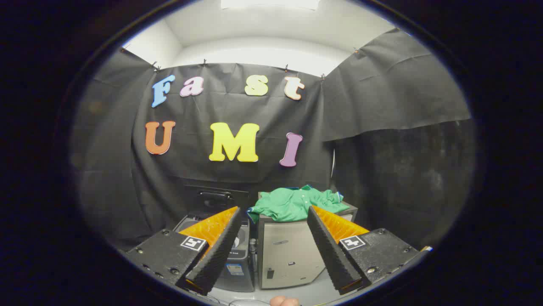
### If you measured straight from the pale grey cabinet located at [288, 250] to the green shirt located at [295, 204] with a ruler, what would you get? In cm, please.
23.7 centimetres

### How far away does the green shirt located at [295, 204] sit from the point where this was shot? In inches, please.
The green shirt located at [295, 204] sits about 19.9 inches away.

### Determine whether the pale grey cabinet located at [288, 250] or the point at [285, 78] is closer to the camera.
Pretty sure it's the pale grey cabinet located at [288, 250].

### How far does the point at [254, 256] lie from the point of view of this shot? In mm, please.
It's 481 millimetres away.

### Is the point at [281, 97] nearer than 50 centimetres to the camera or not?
no

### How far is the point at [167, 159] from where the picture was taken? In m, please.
The camera is 0.824 metres from the point at [167, 159].

